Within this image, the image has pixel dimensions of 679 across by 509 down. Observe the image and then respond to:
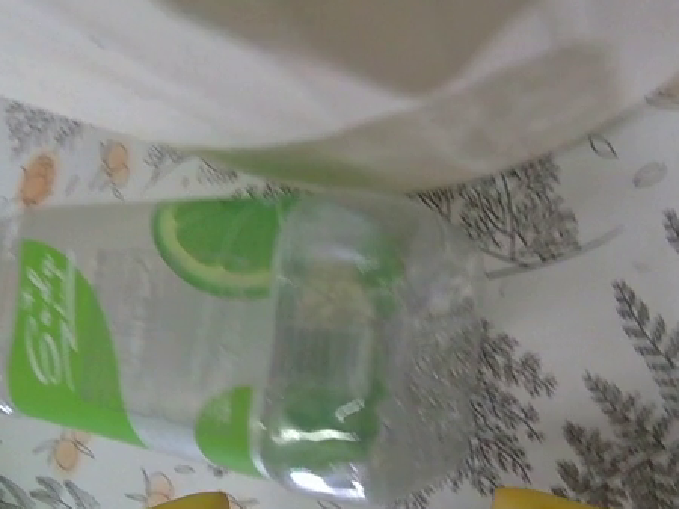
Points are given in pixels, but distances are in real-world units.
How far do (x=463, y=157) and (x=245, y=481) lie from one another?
110 mm

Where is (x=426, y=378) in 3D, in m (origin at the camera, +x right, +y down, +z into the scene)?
(0.016, 0.022, 0.105)

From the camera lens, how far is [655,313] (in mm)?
122

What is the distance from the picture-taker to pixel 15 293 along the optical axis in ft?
0.447

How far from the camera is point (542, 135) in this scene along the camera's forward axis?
12.5cm

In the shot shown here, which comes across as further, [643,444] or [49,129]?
[49,129]

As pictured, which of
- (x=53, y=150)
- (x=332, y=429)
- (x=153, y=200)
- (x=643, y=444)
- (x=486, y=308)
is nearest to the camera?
(x=332, y=429)

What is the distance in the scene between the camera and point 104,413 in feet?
0.389

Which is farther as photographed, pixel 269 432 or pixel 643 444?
pixel 643 444

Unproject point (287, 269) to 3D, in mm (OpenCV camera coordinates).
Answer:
(-9, 3, 103)

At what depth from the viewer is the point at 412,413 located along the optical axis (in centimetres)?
10.3

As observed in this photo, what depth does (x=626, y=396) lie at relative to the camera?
4.83 inches

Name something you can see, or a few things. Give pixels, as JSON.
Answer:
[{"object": "clear lime-labelled bottle", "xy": [216, 343]}]

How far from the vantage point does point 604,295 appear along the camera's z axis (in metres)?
0.128

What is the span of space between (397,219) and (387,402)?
31 millimetres

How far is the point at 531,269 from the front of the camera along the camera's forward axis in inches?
5.39

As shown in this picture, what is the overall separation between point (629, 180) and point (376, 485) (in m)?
0.087

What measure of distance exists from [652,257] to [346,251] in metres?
0.071
